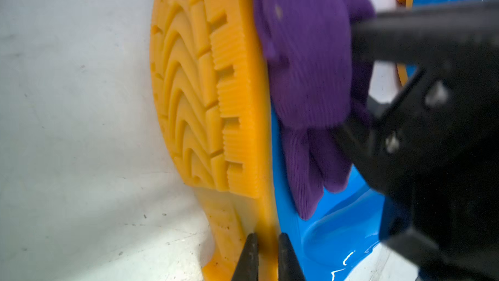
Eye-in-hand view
To bring the jaws onto the purple cloth at column 304, row 57 vertically in the wrist view, the gripper should travel 0.082 m up.
Relative to the end effector, the purple cloth at column 304, row 57 falls on the right.
